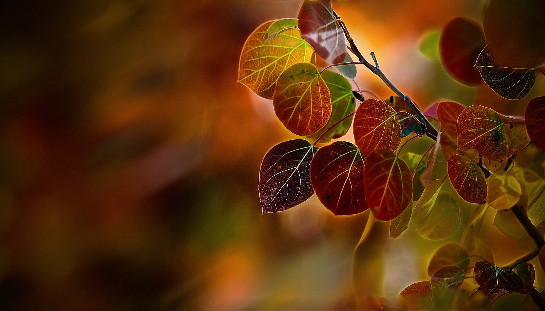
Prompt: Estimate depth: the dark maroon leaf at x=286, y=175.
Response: 24.6 cm

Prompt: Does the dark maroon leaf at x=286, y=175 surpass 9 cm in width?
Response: nope

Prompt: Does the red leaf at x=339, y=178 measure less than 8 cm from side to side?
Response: yep

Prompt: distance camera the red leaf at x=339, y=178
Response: 23.3 cm

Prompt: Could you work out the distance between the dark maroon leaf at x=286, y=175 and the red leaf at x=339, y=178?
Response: 3.6 cm

